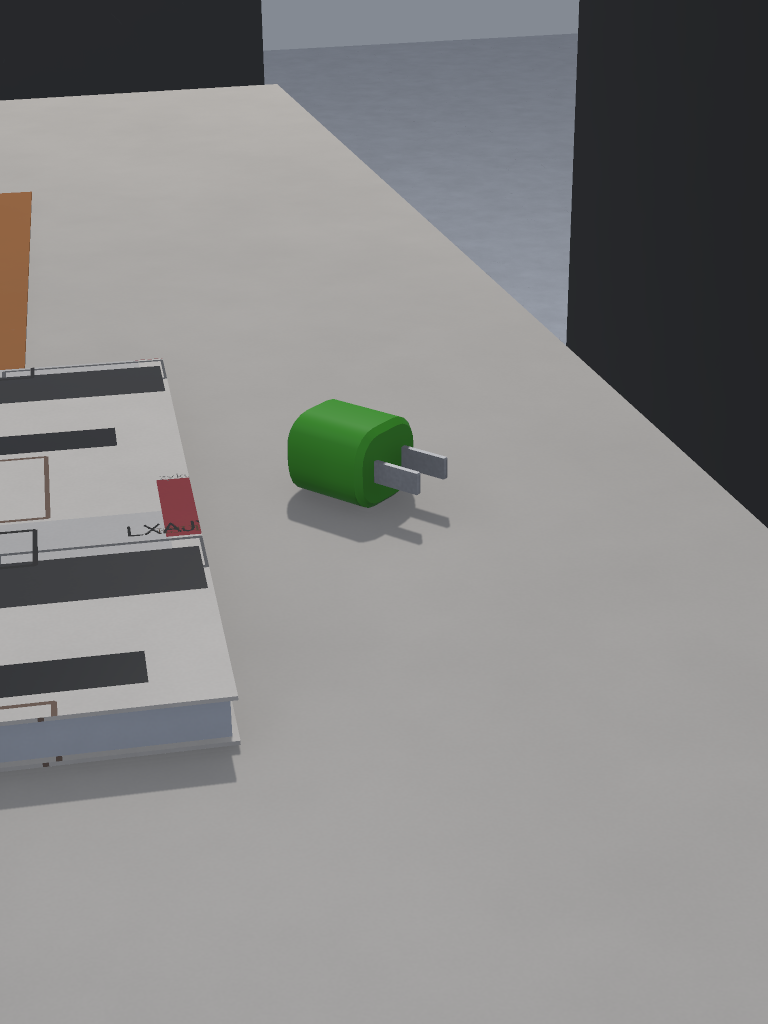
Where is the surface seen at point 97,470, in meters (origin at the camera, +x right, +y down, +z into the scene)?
(-0.078, -0.011, 0.457)

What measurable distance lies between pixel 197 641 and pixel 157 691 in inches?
0.87

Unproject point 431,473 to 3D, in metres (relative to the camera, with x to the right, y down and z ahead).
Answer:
(0.013, -0.011, 0.462)

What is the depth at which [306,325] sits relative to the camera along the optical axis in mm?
608

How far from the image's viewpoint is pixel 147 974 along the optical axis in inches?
11.44

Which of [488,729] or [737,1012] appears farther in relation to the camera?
[488,729]

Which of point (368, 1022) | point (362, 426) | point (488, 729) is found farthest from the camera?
point (362, 426)

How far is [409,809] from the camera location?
1.096 ft

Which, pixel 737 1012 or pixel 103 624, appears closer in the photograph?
pixel 737 1012

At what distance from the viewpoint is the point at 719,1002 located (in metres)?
0.283

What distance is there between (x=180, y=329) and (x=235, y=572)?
0.646ft

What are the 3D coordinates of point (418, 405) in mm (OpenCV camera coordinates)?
(11, -34, 535)

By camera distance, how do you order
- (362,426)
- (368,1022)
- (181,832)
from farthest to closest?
(362,426), (181,832), (368,1022)

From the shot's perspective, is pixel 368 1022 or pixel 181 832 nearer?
pixel 368 1022

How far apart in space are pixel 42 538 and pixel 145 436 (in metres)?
0.069

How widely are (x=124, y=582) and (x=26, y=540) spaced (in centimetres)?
3.6

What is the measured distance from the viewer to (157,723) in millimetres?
350

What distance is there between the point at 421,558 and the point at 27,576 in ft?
0.333

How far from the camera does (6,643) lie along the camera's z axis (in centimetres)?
37.0

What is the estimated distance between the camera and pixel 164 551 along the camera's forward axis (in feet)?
1.349

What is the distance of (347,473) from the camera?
45.5cm

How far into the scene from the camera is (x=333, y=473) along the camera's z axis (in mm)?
458

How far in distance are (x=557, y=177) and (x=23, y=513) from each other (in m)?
3.286
